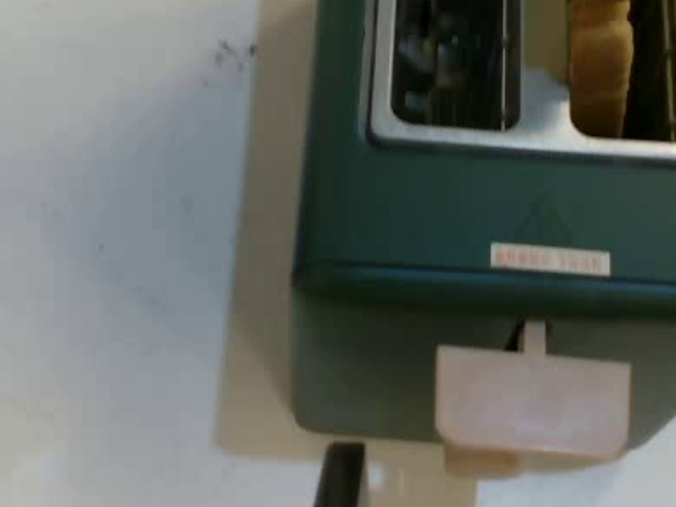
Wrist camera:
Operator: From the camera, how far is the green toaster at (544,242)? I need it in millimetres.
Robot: 264mm.
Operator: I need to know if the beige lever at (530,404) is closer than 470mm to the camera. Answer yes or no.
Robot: Yes.
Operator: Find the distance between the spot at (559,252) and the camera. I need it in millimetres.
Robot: 263mm.
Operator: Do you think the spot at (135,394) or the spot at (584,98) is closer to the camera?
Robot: The spot at (584,98).
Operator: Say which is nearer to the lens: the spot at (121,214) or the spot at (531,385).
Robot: The spot at (531,385).
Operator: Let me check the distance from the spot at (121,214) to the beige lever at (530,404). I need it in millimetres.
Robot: 237mm.
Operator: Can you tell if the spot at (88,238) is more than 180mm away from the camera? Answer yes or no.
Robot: Yes.
